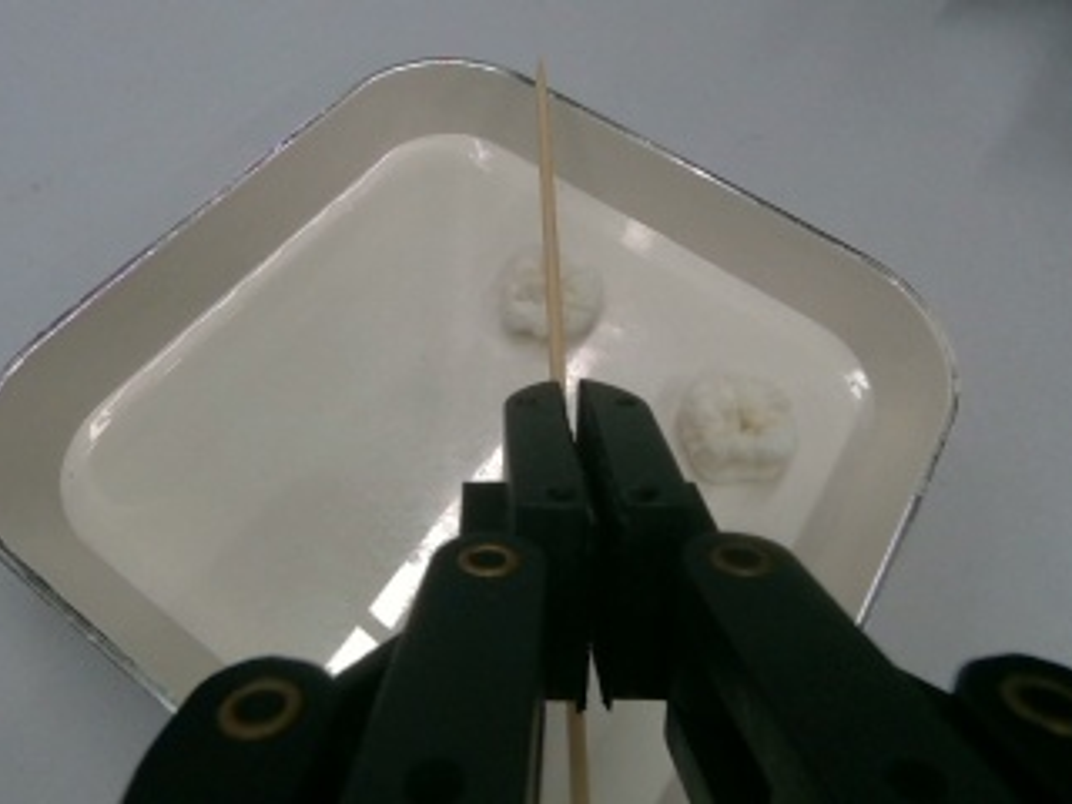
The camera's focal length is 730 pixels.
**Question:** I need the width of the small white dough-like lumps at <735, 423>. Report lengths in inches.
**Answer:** 0.9 inches

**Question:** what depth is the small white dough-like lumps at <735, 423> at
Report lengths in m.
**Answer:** 0.146 metres

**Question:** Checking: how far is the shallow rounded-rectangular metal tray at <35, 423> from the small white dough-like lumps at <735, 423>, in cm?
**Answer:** 13.5 centimetres

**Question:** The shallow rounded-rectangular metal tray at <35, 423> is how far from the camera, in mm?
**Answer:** 136 millimetres

